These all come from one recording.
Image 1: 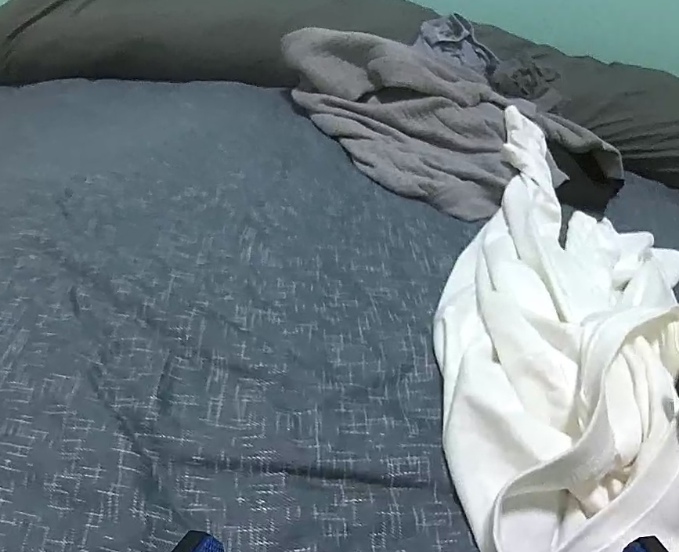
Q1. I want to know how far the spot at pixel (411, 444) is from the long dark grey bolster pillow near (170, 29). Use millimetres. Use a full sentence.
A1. The direct distance between the spot at pixel (411, 444) and the long dark grey bolster pillow near (170, 29) works out to 778 mm.

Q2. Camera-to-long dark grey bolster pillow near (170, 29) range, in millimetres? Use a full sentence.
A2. Relative to the camera, the long dark grey bolster pillow near (170, 29) sits at a depth of 710 mm.

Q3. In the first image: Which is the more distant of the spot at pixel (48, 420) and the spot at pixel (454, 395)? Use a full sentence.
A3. As for the spot at pixel (48, 420) and the spot at pixel (454, 395), the farther away is the spot at pixel (454, 395).

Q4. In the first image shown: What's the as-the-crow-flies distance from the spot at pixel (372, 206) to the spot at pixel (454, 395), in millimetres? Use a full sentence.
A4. The segment joining the spot at pixel (372, 206) and the spot at pixel (454, 395) has a length of 256 mm.

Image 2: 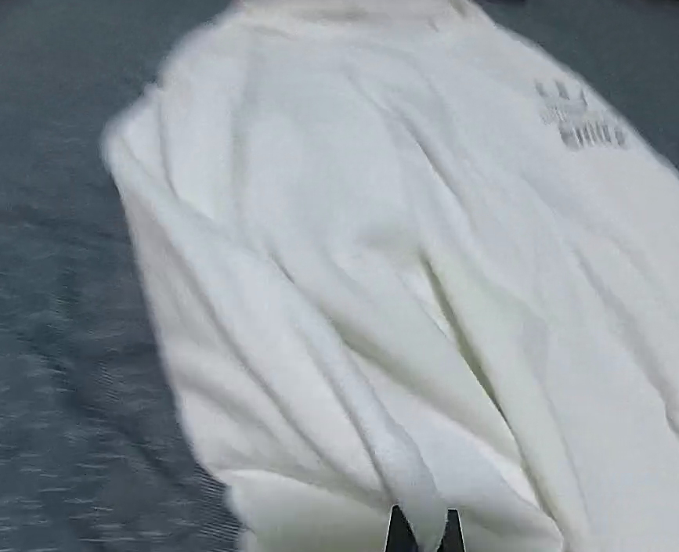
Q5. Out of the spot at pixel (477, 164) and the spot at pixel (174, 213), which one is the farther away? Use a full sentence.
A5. Between the spot at pixel (477, 164) and the spot at pixel (174, 213), the one lying at greater depth is the spot at pixel (477, 164).

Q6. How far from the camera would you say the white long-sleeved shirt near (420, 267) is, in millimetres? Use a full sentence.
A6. The distance between the lens and the white long-sleeved shirt near (420, 267) is 211 mm.

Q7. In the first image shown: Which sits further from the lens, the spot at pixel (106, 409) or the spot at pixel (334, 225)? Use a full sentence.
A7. Between the spot at pixel (334, 225) and the spot at pixel (106, 409), the one lying at greater depth is the spot at pixel (334, 225).

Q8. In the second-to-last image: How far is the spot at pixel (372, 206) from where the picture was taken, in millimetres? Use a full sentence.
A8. The camera is separated from the spot at pixel (372, 206) by 469 mm.

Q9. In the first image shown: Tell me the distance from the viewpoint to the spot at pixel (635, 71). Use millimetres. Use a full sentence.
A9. The camera sees the spot at pixel (635, 71) at a depth of 869 mm.

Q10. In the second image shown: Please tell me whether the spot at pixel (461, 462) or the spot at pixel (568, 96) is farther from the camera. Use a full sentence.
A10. Comparing the spot at pixel (568, 96) and the spot at pixel (461, 462), the more distant object is the spot at pixel (568, 96).

